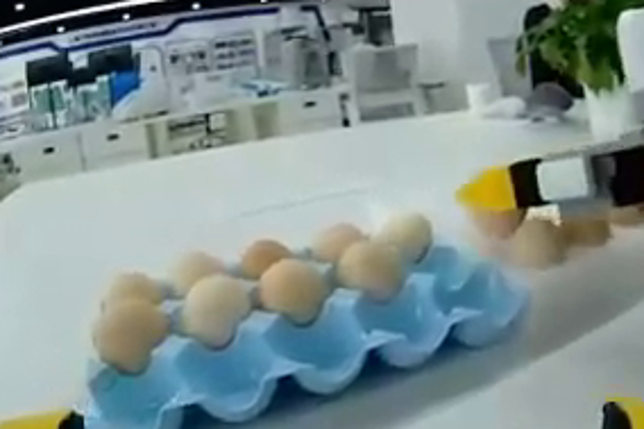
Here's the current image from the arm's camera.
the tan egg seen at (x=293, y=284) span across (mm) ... 38
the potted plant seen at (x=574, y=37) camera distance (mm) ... 803
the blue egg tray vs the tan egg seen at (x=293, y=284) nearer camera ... blue egg tray
